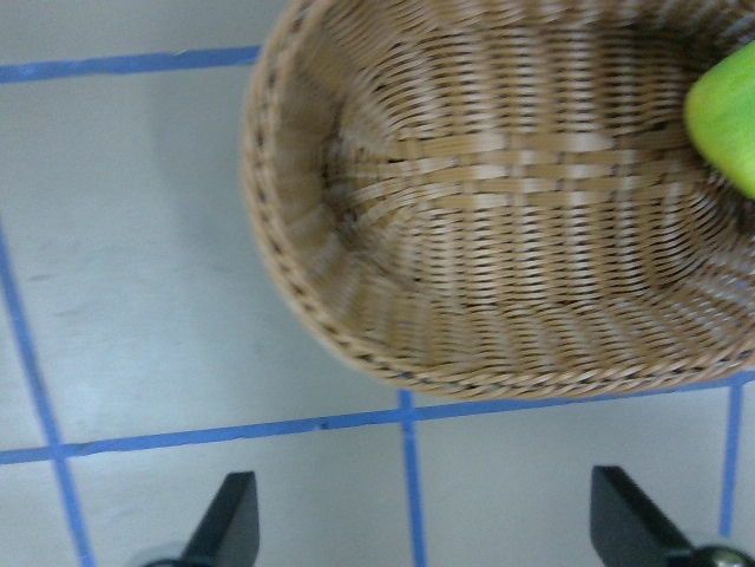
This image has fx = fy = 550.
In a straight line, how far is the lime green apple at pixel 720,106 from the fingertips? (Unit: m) 0.253m
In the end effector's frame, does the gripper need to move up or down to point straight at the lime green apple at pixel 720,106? up
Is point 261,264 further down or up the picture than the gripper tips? up
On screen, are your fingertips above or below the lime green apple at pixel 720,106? below
